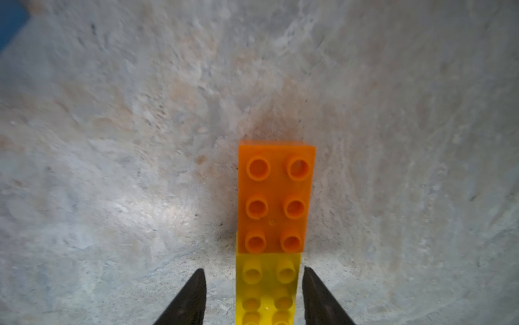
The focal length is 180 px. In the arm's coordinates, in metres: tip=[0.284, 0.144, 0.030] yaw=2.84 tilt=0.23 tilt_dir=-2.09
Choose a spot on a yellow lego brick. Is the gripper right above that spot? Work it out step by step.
Yellow lego brick: at (267, 272)
Spot straight below the gripper: (253, 275)
Gap right in the picture ~ 0.007 m
Gap up in the picture ~ 0.008 m
Picture right, in the arm's axes = (cos(yaw), sin(yaw)) = (cos(2.84), sin(2.84)) = (-0.955, 0.297)
Picture up, in the arm's axes = (-sin(yaw), cos(yaw)) = (-0.297, -0.955)
Move = gap right * picture right + gap up * picture up = 0.007 * (-0.955, 0.297) + 0.008 * (-0.297, -0.955) = (-0.009, -0.006) m
Goal = tip + move = (0.284, 0.144) + (-0.009, -0.006) = (0.275, 0.138) m
Length of the move = sqrt((-0.009)**2 + (-0.006)**2) = 0.011 m
Lined up (within 0.02 m)? 0.011 < 0.02, so yes
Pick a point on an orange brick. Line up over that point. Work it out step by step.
Orange brick: at (274, 164)
Spot straight below the gripper: (253, 275)
Gap right in the picture ~ 0.007 m
Gap up in the picture ~ 0.057 m
Picture right, in the arm's axes = (cos(yaw), sin(yaw)) = (cos(2.84), sin(2.84)) = (-0.955, 0.297)
Picture up, in the arm's axes = (-sin(yaw), cos(yaw)) = (-0.297, -0.955)
Move = gap right * picture right + gap up * picture up = 0.007 * (-0.955, 0.297) + 0.057 * (-0.297, -0.955) = (-0.024, -0.052) m
Goal = tip + move = (0.284, 0.144) + (-0.024, -0.052) = (0.260, 0.092) m
Length of the move = sqrt((-0.024)**2 + (-0.052)**2) = 0.057 m
Lined up to begin with (within 0.02 m)? 0.057 >= 0.02, so no
